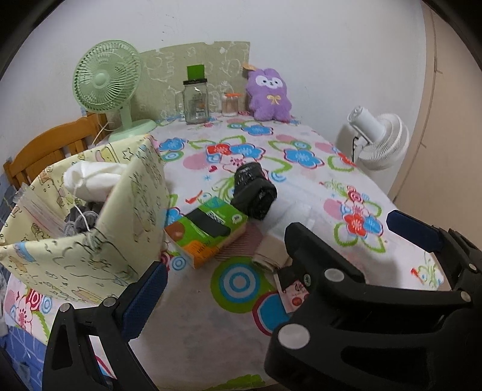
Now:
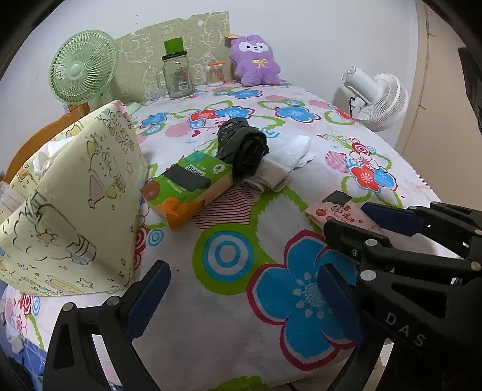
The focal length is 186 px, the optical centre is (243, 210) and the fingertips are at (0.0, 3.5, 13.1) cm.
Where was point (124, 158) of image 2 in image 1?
[155, 193]
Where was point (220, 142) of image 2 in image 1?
[237, 186]
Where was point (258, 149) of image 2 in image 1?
[269, 200]
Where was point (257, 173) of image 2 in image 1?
[266, 220]
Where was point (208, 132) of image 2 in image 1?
[224, 169]
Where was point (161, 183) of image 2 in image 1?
[185, 225]
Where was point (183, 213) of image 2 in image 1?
[207, 256]
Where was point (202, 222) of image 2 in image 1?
[220, 256]
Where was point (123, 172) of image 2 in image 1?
[154, 206]
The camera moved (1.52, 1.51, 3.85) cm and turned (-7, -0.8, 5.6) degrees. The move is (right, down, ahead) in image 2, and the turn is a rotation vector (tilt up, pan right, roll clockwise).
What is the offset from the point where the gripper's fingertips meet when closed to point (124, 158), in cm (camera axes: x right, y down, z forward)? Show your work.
In image 1: (155, 193)
Lens distortion: too large to triangulate
Estimated depth ≈ 13.6 cm
Right of the camera ≈ -10.5 cm
Down from the camera ≈ -4.6 cm
Offset = (right, down, depth) - fingertips = (-10.5, -4.6, 13.6) - (0.0, 3.5, 13.1) = (-10.5, -8.1, 0.5) cm
Between the fingers? no
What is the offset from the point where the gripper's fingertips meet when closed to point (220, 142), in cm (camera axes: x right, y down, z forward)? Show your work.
In image 1: (237, 186)
Lens distortion: too large to triangulate
Estimated depth ≈ 19.4 cm
Right of the camera ≈ -2.4 cm
Down from the camera ≈ -7.5 cm
Offset = (right, down, depth) - fingertips = (-2.4, -7.5, 19.4) - (0.0, 3.5, 13.1) = (-2.4, -11.0, 6.3) cm
Between the fingers? no
